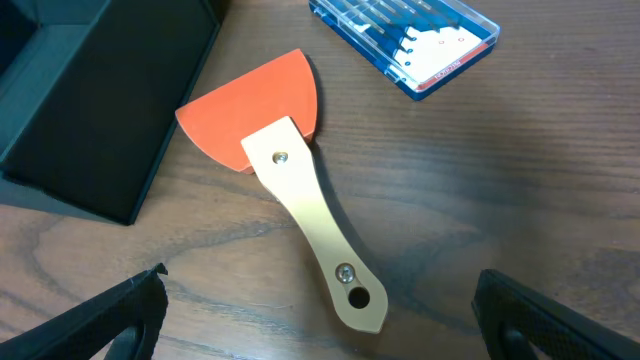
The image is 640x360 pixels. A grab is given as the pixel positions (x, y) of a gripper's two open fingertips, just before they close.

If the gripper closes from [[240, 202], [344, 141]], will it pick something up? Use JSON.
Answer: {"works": true}

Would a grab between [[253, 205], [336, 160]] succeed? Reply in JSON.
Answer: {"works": true}

